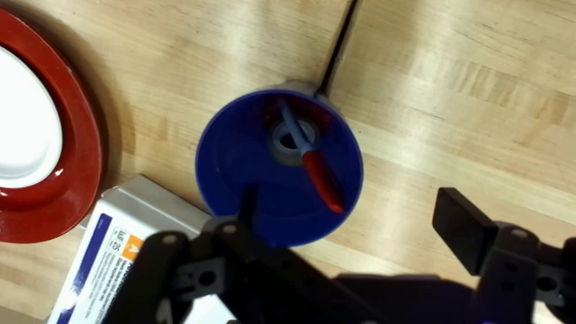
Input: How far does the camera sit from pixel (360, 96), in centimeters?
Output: I'd estimate 29.9 centimeters.
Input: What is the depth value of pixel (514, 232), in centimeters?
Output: I'd say 11.5 centimeters.
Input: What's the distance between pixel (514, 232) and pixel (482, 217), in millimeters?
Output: I get 14 millimeters.
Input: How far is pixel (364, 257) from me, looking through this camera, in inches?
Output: 14.1 inches.
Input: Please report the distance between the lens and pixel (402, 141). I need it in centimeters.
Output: It's 30.9 centimeters away.
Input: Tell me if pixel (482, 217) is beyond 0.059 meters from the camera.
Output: Yes
